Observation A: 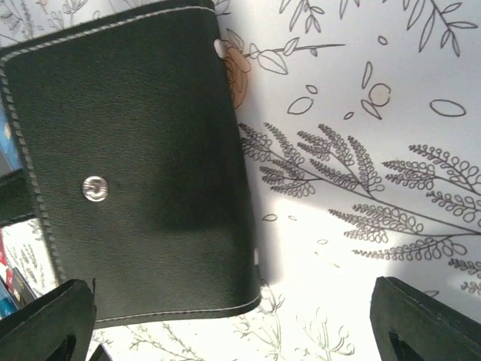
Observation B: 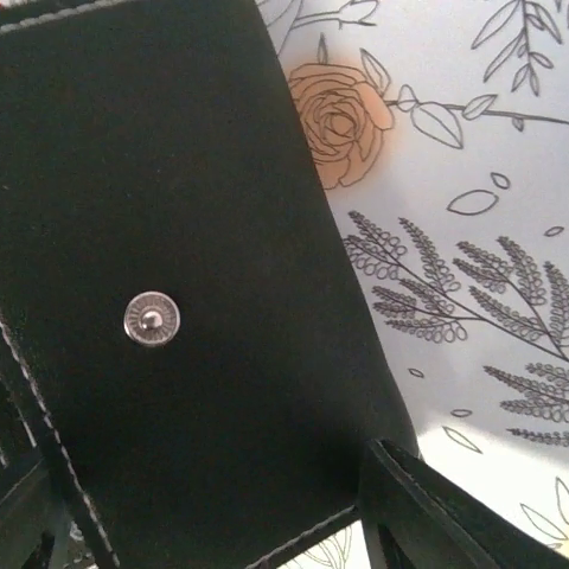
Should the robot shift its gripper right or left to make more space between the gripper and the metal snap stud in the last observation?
Right.

